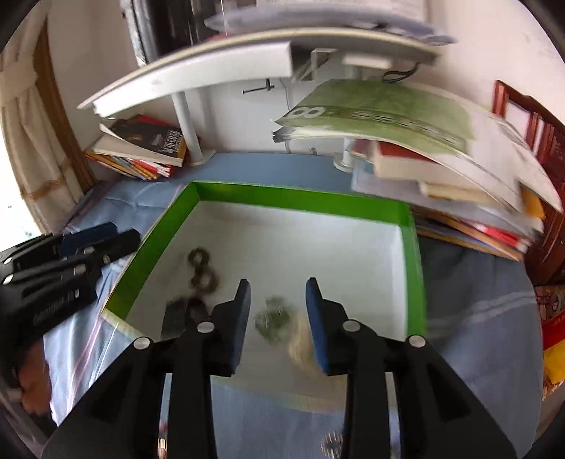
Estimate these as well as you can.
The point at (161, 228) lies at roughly 233 mm from the camera.
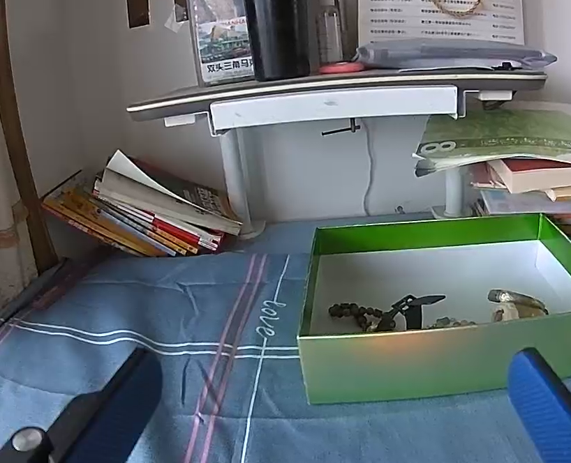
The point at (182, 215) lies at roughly 600 mm from the camera.
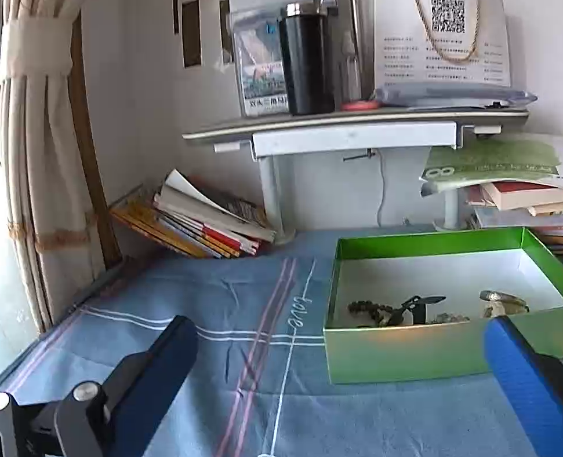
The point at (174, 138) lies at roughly 746 mm from the camera.
